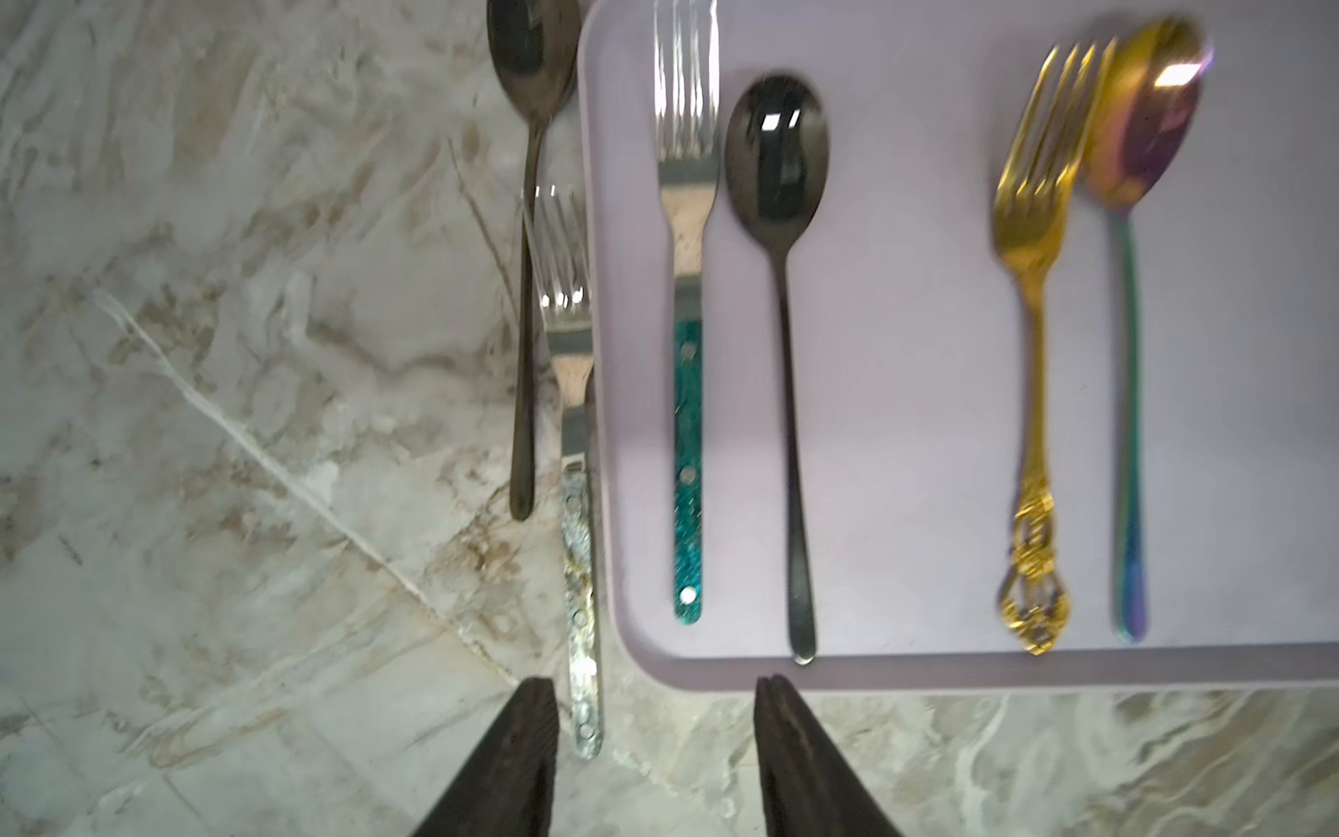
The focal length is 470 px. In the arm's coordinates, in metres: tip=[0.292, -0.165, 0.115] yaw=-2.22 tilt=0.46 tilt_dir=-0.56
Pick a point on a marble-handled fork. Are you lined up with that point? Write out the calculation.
Marble-handled fork: pixel (555, 228)
Going straight down, the gripper lands at: (673, 560)
Offset right in the picture: about -0.050 m
Offset up in the picture: about 0.132 m
Picture right, in the arm's axes = (cos(yaw), sin(yaw)) = (cos(-2.22), sin(-2.22)) = (-0.605, -0.797)
Picture up, in the arm's axes = (-sin(yaw), cos(yaw)) = (0.797, -0.605)
Move = offset right * picture right + offset up * picture up = -0.050 * (-0.605, -0.797) + 0.132 * (0.797, -0.605) = (0.135, -0.040) m
Goal = tip + move = (0.292, -0.165) + (0.135, -0.040) = (0.427, -0.205) m
Length of the move = sqrt(0.135^2 + (-0.040)^2) = 0.141 m
Lined up (within 0.02 m)? 0.141 >= 0.02, so no
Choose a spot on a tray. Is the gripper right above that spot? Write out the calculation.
Tray: pixel (923, 71)
Going straight down, the gripper lands at: (673, 560)
Offset right in the picture: about 0.101 m
Offset up in the picture: about 0.185 m
Picture right, in the arm's axes = (cos(yaw), sin(yaw)) = (cos(-2.22), sin(-2.22)) = (-0.605, -0.797)
Picture up, in the arm's axes = (-sin(yaw), cos(yaw)) = (0.797, -0.605)
Move = offset right * picture right + offset up * picture up = 0.101 * (-0.605, -0.797) + 0.185 * (0.797, -0.605) = (0.086, -0.192) m
Goal = tip + move = (0.292, -0.165) + (0.086, -0.192) = (0.378, -0.357) m
Length of the move = sqrt(0.086^2 + (-0.192)^2) = 0.210 m
Lined up (within 0.02 m)? 0.210 >= 0.02, so no
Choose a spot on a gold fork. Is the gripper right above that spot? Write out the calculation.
Gold fork: pixel (1034, 190)
Going straight down, the gripper lands at: (673, 560)
Offset right in the picture: about 0.138 m
Offset up in the picture: about 0.135 m
Picture right, in the arm's axes = (cos(yaw), sin(yaw)) = (cos(-2.22), sin(-2.22)) = (-0.605, -0.797)
Picture up, in the arm's axes = (-sin(yaw), cos(yaw)) = (0.797, -0.605)
Move = offset right * picture right + offset up * picture up = 0.138 * (-0.605, -0.797) + 0.135 * (0.797, -0.605) = (0.024, -0.192) m
Goal = tip + move = (0.292, -0.165) + (0.024, -0.192) = (0.316, -0.357) m
Length of the move = sqrt(0.024^2 + (-0.192)^2) = 0.193 m
Lined up (within 0.02 m)? 0.193 >= 0.02, so no
